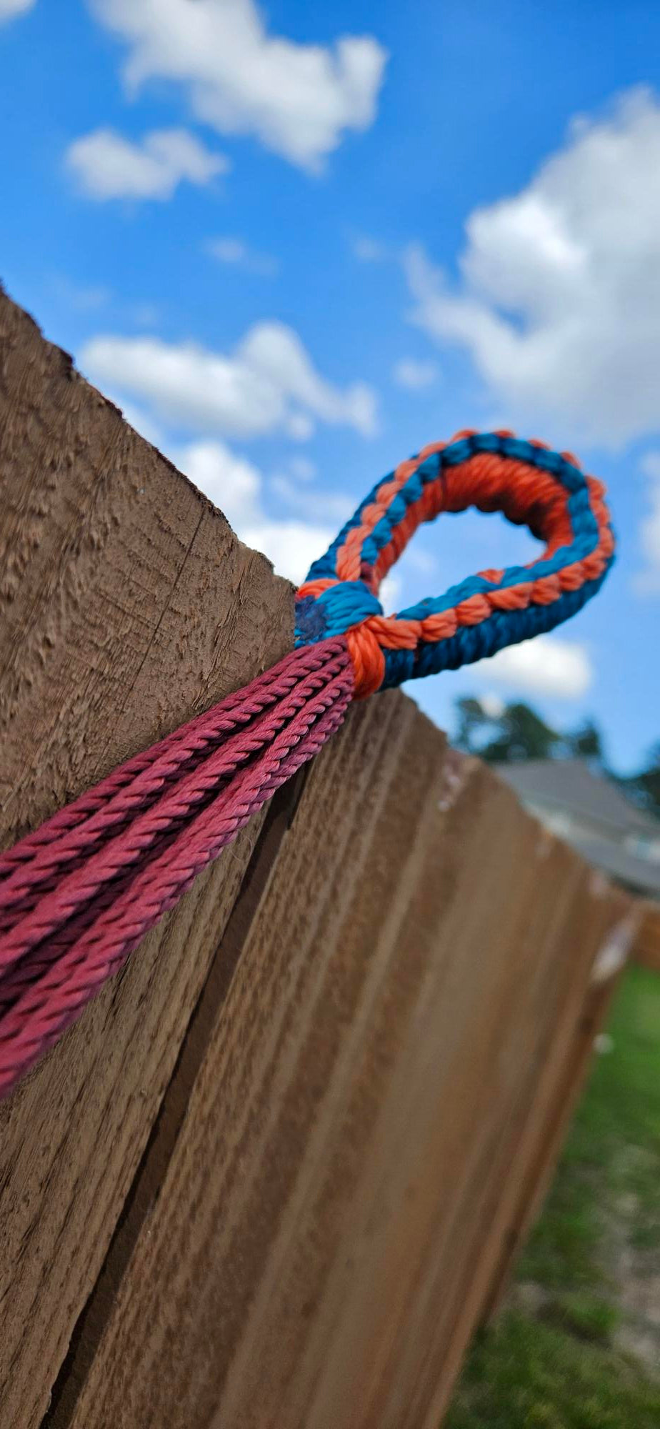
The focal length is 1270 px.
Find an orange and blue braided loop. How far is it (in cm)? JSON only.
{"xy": [478, 594], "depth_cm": 26.5}
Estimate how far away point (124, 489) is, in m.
0.185
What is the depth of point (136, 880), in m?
0.188
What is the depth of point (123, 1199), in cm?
22.6
